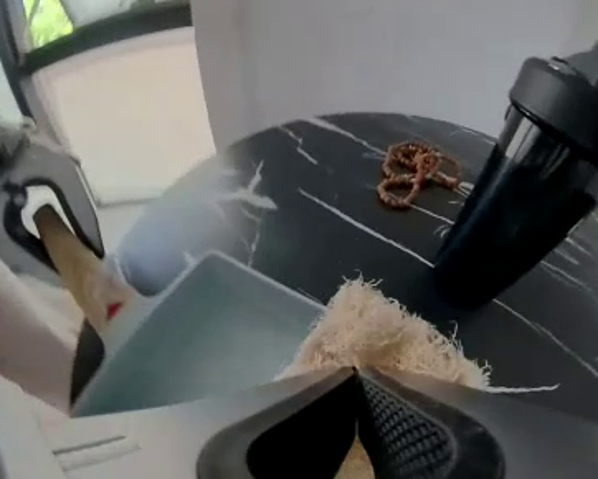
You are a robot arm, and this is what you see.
1. Pixel [466, 103] to the black flip-lid bottle at [552, 177], how far in inches?
30.3
2. Pixel [384, 197] to pixel [587, 228], how far in inches?
13.6
3. Pixel [387, 433] to pixel [308, 279], how far in inches?
5.8
4. Pixel [218, 114] to pixel [152, 393], how far in inches?
26.6
5. Relative to pixel [387, 433], how far back does pixel [466, 103] sit in inches?
21.4
6. Of pixel [152, 393] and the black flip-lid bottle at [552, 177], which has the smaller depth?
black flip-lid bottle at [552, 177]
7. What's the camera depth reading for pixel [384, 197] in inches?
10.7
8. What distance is pixel [218, 114] from the camera at in inches?
25.7
